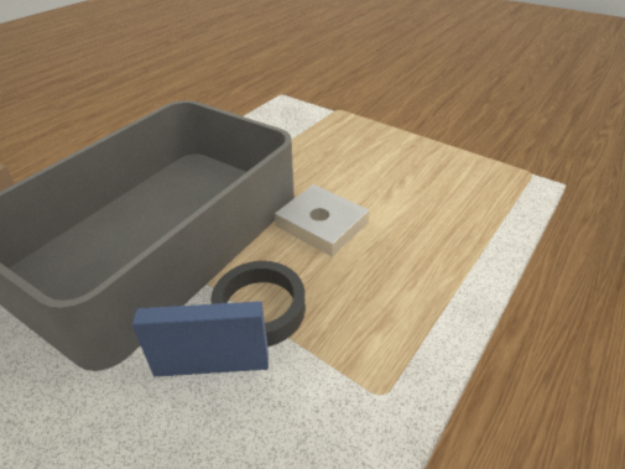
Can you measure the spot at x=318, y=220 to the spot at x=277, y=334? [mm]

About 195 mm

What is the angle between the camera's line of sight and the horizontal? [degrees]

About 42 degrees

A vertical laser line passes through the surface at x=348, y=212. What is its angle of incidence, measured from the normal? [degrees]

About 0 degrees

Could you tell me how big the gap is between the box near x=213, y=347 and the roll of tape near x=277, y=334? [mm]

About 7 mm

